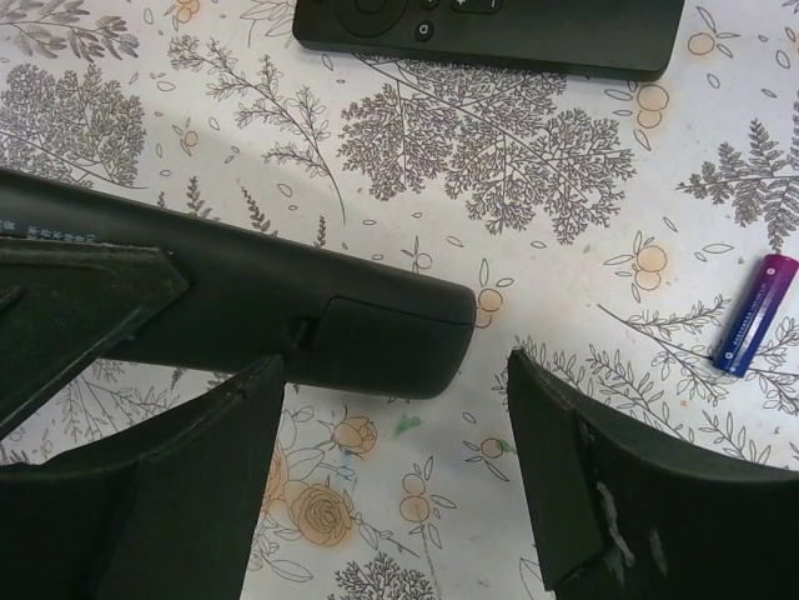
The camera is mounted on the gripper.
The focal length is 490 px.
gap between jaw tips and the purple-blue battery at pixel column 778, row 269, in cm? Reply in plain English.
Distance from the fingertips to the purple-blue battery at pixel column 778, row 269: 13.1 cm.
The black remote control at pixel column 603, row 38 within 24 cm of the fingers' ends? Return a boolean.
True
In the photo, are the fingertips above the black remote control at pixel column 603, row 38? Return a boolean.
False.
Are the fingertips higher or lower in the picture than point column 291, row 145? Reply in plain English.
In the picture, the fingertips appear lower than point column 291, row 145.
